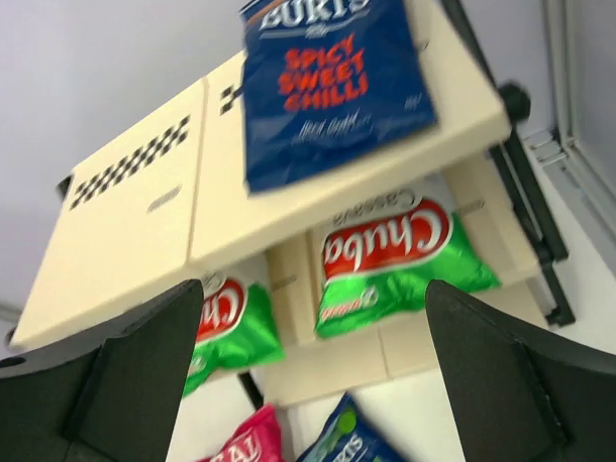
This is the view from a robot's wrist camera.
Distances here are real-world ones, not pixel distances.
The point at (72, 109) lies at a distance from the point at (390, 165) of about 50.6 cm.
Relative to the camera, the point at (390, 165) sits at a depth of 23.6 cm.
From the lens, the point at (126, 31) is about 48.1 cm away.
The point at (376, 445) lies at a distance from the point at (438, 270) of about 32.8 cm.
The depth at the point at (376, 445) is 54.6 cm.
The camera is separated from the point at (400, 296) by 37.7 cm.
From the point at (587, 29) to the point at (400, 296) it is 43.5 cm.
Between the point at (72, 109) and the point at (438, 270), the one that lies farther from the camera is the point at (72, 109).
